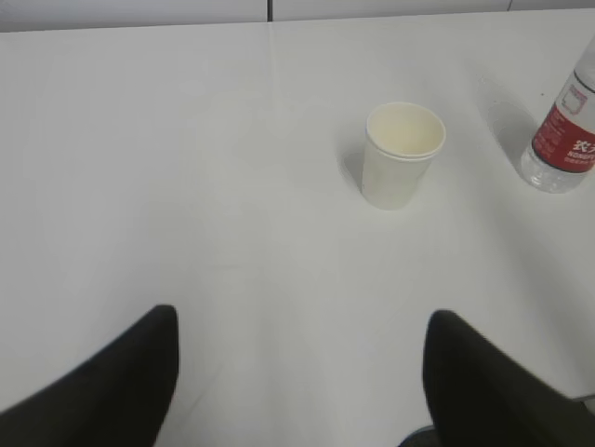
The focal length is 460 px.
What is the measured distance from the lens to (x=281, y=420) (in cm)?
32.1

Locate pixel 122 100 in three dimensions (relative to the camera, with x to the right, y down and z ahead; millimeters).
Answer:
(-207, -128, 543)

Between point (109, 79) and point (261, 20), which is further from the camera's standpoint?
point (261, 20)

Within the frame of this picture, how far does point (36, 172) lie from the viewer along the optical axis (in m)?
0.461

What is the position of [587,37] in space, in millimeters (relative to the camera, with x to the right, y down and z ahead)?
(429, -253, 683)

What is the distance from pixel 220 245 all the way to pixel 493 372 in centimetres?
34.9

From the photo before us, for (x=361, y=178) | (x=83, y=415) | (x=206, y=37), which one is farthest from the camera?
(x=206, y=37)

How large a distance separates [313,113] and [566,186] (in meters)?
0.279

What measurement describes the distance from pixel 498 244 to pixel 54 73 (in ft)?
1.791

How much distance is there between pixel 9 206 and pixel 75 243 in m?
0.083

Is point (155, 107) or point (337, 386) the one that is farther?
point (155, 107)

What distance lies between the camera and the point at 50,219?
42.4 cm

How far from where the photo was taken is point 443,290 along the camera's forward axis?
394 mm

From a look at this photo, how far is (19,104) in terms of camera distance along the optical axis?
0.527 m

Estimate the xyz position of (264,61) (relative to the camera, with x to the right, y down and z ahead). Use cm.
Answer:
(-4.4, -19.5, 61.0)

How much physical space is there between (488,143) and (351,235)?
0.696ft

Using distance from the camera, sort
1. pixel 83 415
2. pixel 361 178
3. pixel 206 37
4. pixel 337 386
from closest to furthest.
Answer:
pixel 83 415 → pixel 337 386 → pixel 361 178 → pixel 206 37

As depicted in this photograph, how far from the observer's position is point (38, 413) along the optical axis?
0.068 meters

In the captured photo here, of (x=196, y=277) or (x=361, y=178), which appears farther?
(x=361, y=178)

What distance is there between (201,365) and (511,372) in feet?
0.974

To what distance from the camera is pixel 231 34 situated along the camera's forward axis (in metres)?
0.649

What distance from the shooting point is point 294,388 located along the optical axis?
0.336 meters

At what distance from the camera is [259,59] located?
0.615 meters
